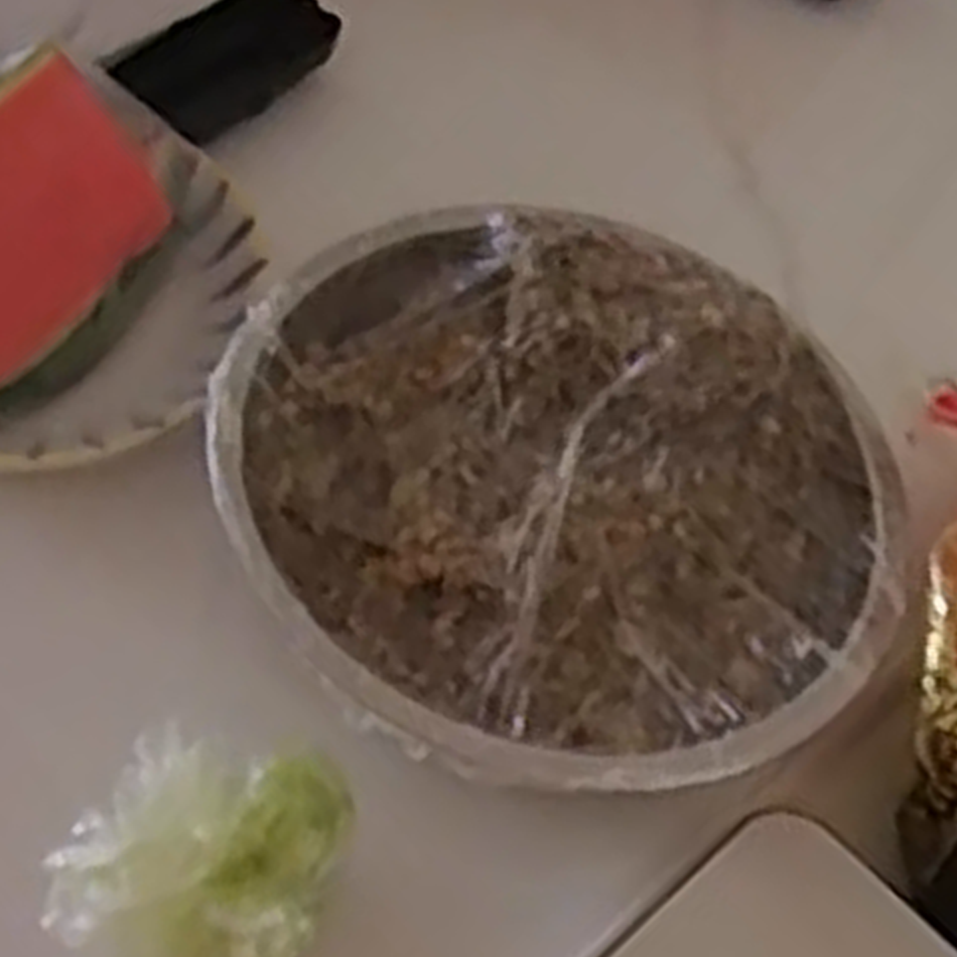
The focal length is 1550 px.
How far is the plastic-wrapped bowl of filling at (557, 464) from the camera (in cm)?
49.3
